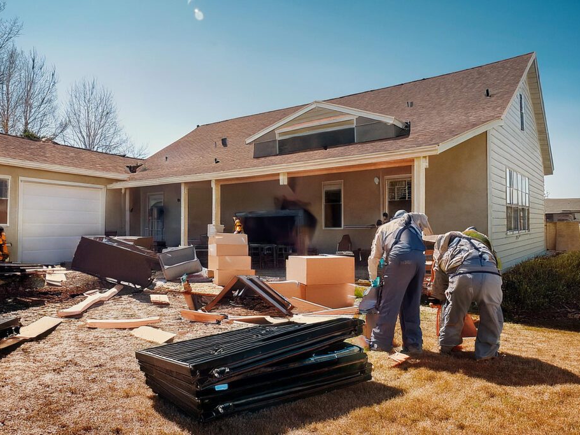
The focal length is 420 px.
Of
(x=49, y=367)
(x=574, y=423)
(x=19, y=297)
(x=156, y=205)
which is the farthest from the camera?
(x=156, y=205)

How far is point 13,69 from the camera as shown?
2717 centimetres

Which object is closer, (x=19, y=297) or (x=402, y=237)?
(x=402, y=237)

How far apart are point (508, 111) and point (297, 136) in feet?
19.4

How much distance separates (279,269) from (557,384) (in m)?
9.20

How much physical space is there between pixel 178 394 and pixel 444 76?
13.7 metres

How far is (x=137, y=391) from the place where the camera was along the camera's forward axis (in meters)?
3.51

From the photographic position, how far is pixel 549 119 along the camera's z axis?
1617 centimetres

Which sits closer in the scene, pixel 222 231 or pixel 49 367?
pixel 49 367

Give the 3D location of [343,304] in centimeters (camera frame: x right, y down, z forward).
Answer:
(92, 148, 724)

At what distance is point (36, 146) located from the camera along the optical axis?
569 inches

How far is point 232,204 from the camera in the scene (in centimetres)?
1595

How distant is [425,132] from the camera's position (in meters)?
9.99

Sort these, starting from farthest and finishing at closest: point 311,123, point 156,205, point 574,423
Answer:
1. point 156,205
2. point 311,123
3. point 574,423

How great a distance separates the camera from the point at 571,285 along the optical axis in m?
10.0

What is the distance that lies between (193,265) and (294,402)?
24.6 feet

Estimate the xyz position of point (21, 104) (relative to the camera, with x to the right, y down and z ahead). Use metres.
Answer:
(-17.48, -7.38, 27.70)

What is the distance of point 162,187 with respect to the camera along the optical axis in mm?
17348

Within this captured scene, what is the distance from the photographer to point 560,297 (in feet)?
27.8

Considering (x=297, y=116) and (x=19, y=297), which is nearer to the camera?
(x=19, y=297)

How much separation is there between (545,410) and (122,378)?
344cm

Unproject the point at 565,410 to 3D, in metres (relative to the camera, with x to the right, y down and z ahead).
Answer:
(2.03, 1.42, 3.11)

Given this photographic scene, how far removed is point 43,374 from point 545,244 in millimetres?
20349
